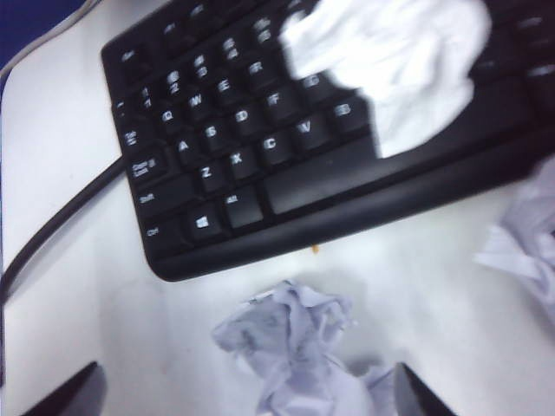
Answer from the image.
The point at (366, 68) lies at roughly 13.3 cm from the camera.
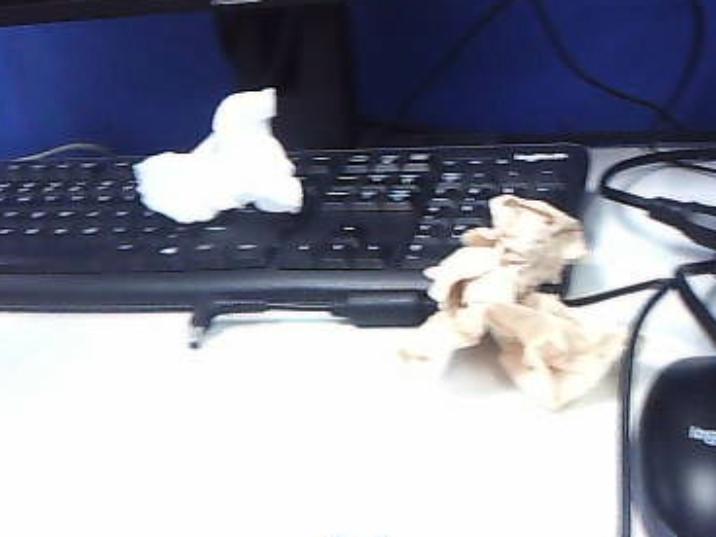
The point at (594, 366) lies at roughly 34.2 cm from the camera.
